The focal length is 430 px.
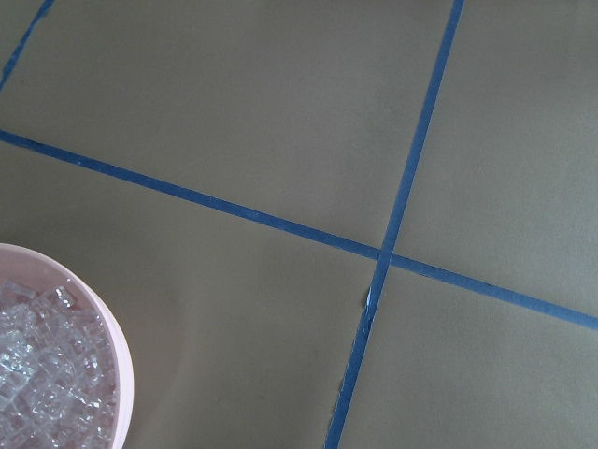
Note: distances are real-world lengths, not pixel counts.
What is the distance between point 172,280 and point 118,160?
0.410 ft

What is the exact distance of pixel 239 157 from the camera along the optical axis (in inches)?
15.61

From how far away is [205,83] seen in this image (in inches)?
16.44

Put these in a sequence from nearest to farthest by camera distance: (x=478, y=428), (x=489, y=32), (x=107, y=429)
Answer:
1. (x=107, y=429)
2. (x=478, y=428)
3. (x=489, y=32)

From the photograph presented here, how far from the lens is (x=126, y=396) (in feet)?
0.901

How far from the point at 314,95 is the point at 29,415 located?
344 millimetres

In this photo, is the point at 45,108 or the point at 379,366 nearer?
the point at 379,366

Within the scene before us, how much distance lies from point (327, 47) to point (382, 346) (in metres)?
0.287

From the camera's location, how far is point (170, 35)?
43.3 centimetres

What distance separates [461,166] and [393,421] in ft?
0.741

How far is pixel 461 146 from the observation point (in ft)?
1.303

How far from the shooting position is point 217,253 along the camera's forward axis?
37.3 cm

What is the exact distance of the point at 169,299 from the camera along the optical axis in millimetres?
362

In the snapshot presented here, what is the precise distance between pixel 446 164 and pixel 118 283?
307 mm

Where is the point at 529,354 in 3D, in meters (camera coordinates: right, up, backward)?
(0.185, -0.107, -0.349)

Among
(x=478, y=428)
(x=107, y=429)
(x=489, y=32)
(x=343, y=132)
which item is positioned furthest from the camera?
(x=489, y=32)

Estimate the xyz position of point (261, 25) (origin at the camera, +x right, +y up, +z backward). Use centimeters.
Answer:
(-3.9, 19.9, -43.5)

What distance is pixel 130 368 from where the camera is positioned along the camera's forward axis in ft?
0.963

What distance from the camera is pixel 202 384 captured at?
0.345m

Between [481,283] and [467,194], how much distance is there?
80 mm

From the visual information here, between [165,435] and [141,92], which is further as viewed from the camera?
[141,92]

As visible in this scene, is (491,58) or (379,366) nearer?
(379,366)

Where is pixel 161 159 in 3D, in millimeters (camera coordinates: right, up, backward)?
(-128, 58, -397)
